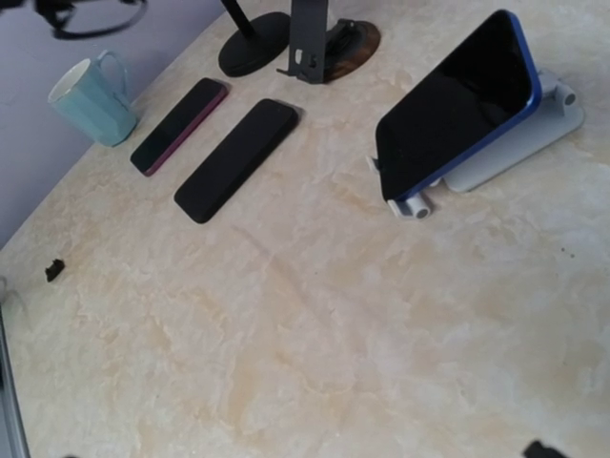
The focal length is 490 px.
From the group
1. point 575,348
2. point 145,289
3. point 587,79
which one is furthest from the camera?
point 145,289

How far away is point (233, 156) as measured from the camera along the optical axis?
18.99 inches

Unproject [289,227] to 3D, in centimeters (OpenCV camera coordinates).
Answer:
(-0.9, -0.1, 39.9)

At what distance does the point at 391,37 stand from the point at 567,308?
0.336 metres

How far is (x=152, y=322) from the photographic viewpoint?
419 mm

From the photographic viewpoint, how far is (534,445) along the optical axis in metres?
0.222

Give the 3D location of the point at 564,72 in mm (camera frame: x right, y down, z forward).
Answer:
(205, -121, 340)

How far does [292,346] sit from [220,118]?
320 millimetres

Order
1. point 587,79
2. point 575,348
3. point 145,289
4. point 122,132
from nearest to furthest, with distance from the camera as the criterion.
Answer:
1. point 575,348
2. point 587,79
3. point 145,289
4. point 122,132

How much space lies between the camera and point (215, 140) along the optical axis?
53.4cm

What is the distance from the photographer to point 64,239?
0.598 m

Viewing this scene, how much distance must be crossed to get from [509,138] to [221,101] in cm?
36.1

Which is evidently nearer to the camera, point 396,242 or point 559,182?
point 559,182

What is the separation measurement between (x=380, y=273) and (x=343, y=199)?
0.261 ft

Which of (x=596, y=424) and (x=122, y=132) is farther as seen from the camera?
(x=122, y=132)

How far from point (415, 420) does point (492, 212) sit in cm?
14.3

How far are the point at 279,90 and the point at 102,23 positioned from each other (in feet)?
1.215

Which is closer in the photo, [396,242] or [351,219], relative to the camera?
[396,242]

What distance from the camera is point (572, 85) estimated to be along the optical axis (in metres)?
0.330

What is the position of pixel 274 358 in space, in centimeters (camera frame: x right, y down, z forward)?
(-1.8, 9.0, 33.4)

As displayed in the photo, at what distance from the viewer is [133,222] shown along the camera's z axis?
52.8 cm

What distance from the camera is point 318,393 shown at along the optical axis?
0.301 m

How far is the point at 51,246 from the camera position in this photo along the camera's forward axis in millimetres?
607
